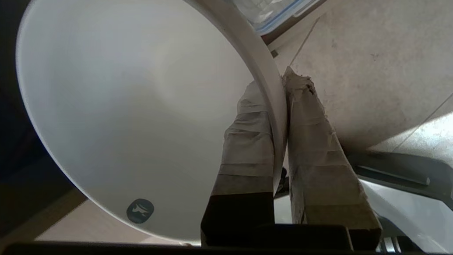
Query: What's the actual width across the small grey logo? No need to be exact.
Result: Around 11 millimetres
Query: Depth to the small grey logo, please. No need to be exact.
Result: Around 128 millimetres
